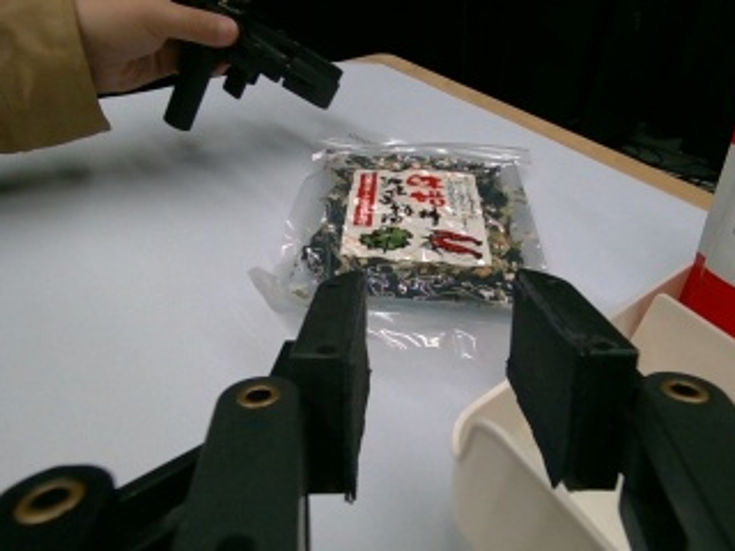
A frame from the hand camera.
* **range to the bag at x=416, y=219 (millimetres):** 357
* **the spot at pixel x=129, y=113 camera range (millimetres):** 524
* **larger camera distance the spot at pixel x=614, y=196 or the spot at pixel x=458, y=350:** spot at pixel x=614, y=196
* **camera-to-spot at pixel x=387, y=83 distance (millimetres):** 605
* **Euclidean distance the bag at x=416, y=219 to the spot at pixel x=458, y=350 (millimetres):** 112
* **viewer distance to the spot at pixel x=724, y=290 (millimetres):** 233
* **the spot at pixel x=577, y=416 z-depth (millimetres):** 72
* **the spot at pixel x=724, y=290–the spot at pixel x=614, y=196 distance (millimetres):** 201
